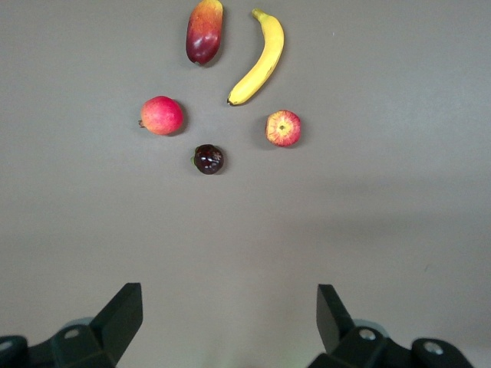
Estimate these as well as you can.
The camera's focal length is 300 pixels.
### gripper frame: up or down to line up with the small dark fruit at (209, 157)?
The gripper should go up.

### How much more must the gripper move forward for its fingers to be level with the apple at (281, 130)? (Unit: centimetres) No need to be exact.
Still 41 cm.

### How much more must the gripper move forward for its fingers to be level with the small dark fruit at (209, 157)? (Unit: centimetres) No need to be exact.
Still 43 cm.

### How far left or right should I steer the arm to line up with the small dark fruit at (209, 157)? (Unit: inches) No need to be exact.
It comes to 3 in to the left.

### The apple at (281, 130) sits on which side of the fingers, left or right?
Easy: right.

